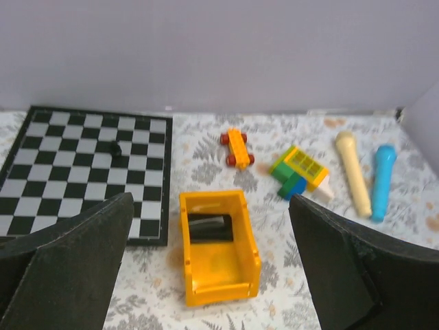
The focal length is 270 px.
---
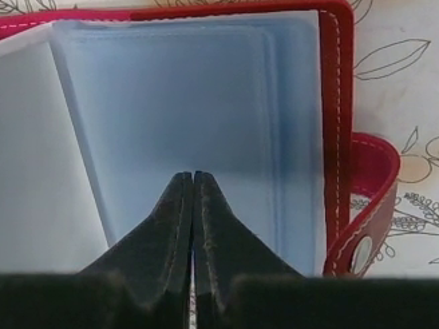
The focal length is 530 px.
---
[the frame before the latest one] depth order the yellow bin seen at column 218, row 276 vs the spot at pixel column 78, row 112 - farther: spot at pixel column 78, row 112
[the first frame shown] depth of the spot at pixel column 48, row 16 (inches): 18.2
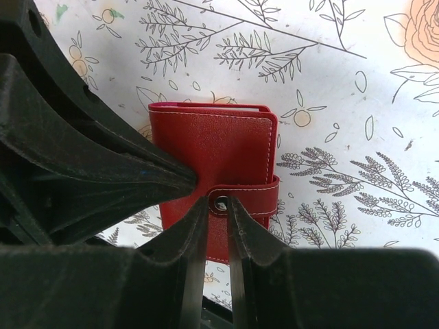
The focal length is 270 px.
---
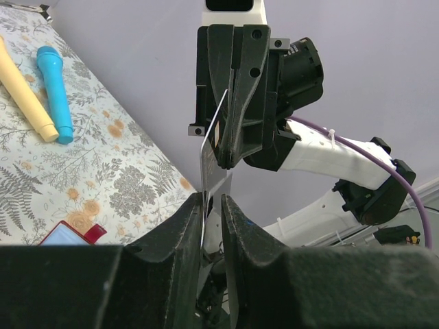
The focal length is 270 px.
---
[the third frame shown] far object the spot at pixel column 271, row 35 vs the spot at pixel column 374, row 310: spot at pixel column 271, row 35
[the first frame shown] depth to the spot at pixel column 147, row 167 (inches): 22.1
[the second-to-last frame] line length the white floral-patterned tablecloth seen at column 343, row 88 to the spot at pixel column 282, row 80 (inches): 1.2
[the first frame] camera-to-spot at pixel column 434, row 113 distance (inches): 31.4
